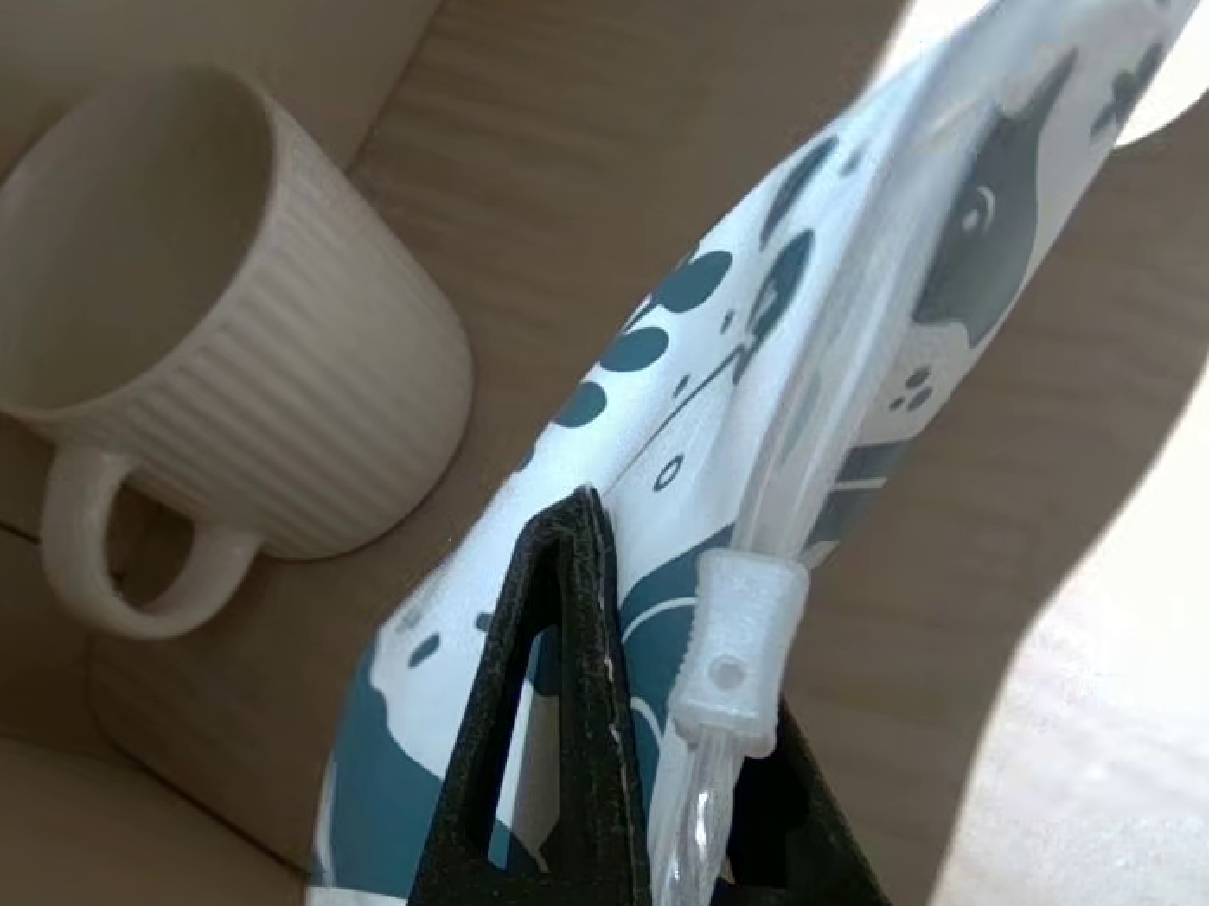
The ribbed white mug has a width of nine centimetres.
The ribbed white mug has a depth from the camera of twenty-two centimetres.
